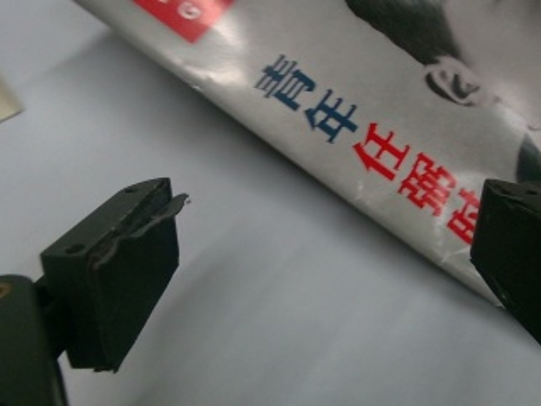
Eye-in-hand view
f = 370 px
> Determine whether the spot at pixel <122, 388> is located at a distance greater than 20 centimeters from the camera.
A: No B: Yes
A: No
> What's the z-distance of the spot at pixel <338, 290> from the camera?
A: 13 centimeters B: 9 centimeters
A: 13 centimeters
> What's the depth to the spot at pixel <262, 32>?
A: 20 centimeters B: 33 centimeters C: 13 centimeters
C: 13 centimeters
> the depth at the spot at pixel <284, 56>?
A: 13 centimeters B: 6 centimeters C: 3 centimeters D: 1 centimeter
A: 13 centimeters
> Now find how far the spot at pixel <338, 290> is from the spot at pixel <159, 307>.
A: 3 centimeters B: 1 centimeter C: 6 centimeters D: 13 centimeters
C: 6 centimeters
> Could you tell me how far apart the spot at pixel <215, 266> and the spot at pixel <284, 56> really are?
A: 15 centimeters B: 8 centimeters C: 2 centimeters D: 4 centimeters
B: 8 centimeters
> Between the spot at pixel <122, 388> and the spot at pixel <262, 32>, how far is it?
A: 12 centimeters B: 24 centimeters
A: 12 centimeters
